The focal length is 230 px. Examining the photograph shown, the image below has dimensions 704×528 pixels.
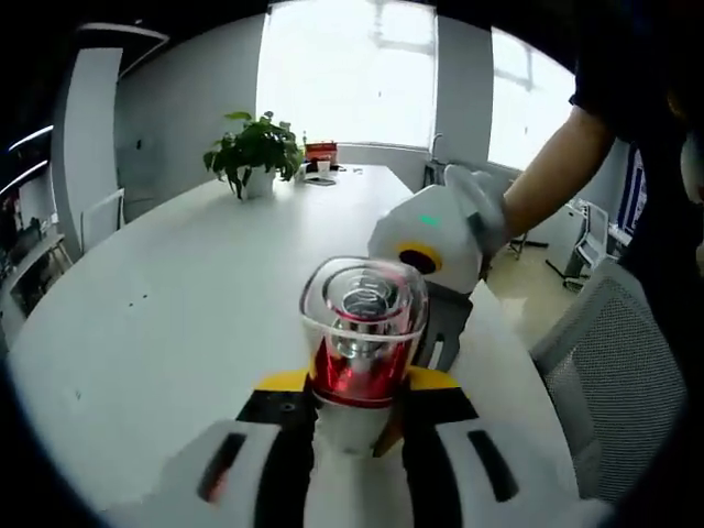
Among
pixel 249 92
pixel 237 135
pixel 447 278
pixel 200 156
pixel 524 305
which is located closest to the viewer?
pixel 447 278

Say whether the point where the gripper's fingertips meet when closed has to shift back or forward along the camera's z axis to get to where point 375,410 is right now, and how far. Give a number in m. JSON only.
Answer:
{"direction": "back", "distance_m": 0.039}

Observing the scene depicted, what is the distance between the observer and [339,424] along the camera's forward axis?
0.091 metres

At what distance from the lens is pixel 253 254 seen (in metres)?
0.423

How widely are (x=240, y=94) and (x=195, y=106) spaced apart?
0.589 m

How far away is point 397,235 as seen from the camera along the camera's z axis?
0.420 ft

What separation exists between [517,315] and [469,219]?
1.786 m

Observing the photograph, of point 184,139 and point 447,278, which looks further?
point 184,139

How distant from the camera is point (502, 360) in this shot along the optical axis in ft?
0.742

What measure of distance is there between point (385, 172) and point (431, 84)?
1392 mm

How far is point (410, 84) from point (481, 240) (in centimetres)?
245.0

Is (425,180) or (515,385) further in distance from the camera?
(425,180)

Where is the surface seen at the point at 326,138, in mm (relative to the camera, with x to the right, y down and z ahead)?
(-304, -1245, 2064)

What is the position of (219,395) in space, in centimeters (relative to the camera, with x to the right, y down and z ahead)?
(-13.8, 13.3, 17.6)

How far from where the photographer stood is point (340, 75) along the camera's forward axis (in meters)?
1.718

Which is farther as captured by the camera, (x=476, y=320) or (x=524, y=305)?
(x=524, y=305)

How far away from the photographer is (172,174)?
197.5cm

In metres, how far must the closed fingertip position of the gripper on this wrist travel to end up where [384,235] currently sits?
0.070

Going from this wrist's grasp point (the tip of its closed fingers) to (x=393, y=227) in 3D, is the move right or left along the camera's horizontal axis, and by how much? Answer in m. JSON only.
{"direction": "right", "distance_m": 0.023}

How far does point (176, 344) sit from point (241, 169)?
65.1 centimetres

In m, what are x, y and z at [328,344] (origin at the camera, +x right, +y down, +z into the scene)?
(-0.010, 0.030, 0.082)

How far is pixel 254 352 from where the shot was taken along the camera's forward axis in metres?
0.232

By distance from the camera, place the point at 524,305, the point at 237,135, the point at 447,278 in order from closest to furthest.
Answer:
the point at 447,278 → the point at 237,135 → the point at 524,305

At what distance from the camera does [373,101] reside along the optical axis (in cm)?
187.4

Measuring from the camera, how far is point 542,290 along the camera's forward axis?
167.1 centimetres

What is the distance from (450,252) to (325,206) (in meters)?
0.619

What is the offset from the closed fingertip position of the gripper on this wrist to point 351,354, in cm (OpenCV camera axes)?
(0.1, -1.7, -4.4)
